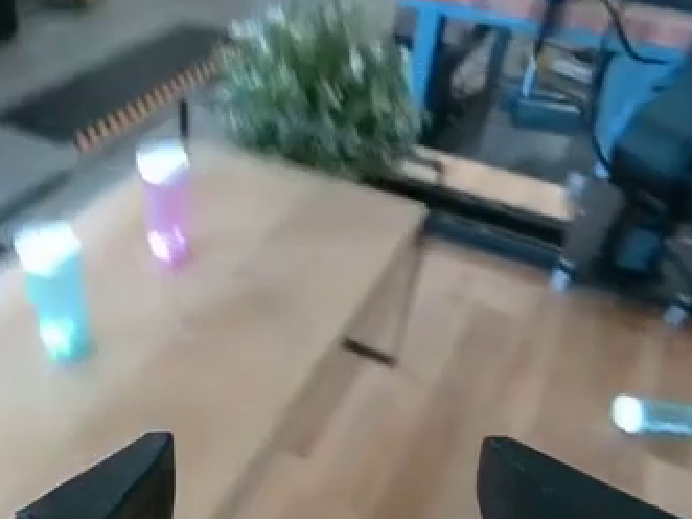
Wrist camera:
- In the camera image, which one lacks the other on its right side: the white cap @ (49, 243) or the translucent pink bottle @ (159, 158)?
= the translucent pink bottle
- If the translucent pink bottle @ (159, 158) were packed so it is in the same image column as the white cap @ (49, 243), would that mean pushing it left?
= yes
- If a waterline drawn on the image rose steadily from its bottom edge, which of the white cap @ (49, 243) or the translucent pink bottle @ (159, 158) would it reach last?
= the translucent pink bottle
